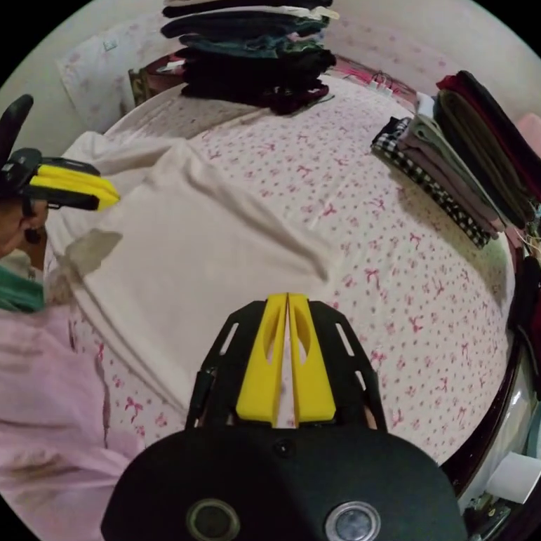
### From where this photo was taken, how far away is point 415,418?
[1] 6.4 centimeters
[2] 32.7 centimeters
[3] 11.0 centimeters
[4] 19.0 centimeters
4

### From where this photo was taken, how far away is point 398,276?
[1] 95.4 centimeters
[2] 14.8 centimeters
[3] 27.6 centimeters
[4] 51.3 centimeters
3

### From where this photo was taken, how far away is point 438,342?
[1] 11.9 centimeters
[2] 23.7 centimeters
2

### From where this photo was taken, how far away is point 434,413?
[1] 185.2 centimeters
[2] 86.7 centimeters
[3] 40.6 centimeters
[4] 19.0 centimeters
4

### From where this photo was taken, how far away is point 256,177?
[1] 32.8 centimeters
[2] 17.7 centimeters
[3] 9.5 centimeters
1

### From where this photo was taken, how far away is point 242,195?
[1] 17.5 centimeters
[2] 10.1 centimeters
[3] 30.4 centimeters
3

